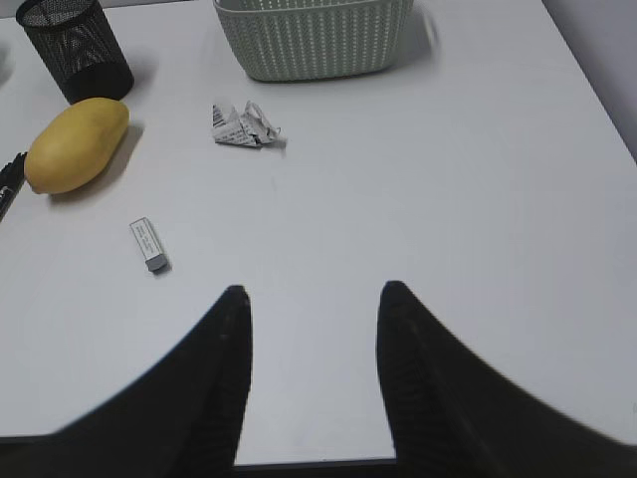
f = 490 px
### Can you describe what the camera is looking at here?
Two dark gripper fingers reach over a mostly empty white tabletop. Toward the back and left are a yellow mango-like fruit, a black mesh cup, a crumpled piece of paper, a small white and grey block, and a dark pen-like object at the edge. A grey-green woven-looking basket stands at the far side, partly cut off by the top of the photo.

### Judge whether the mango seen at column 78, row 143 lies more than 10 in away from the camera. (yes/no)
Yes

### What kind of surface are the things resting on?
A smooth white tabletop.

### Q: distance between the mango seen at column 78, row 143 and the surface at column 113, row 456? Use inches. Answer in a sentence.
The distance from the mango seen at column 78, row 143 to the surface at column 113, row 456 is 16.4 in.

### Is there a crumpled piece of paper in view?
Yes, there is a crumpled piece of paper.

